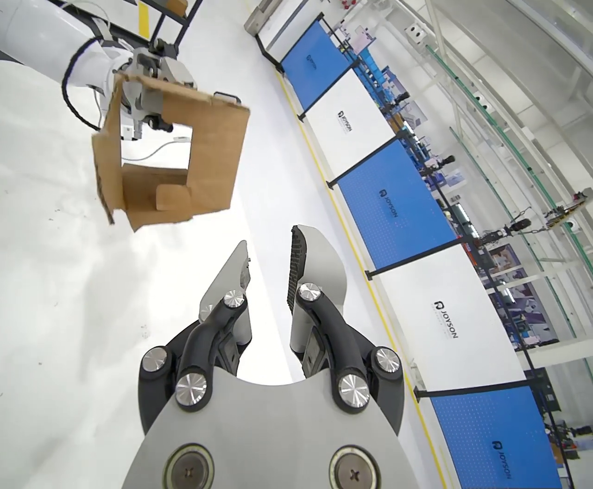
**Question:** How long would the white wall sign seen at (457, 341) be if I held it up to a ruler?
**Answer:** approximately 131.7 cm

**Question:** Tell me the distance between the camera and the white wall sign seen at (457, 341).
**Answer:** approximately 218.4 cm

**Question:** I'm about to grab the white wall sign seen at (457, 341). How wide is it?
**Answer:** approximately 92.5 cm

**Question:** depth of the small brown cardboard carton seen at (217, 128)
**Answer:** approximately 15.5 cm

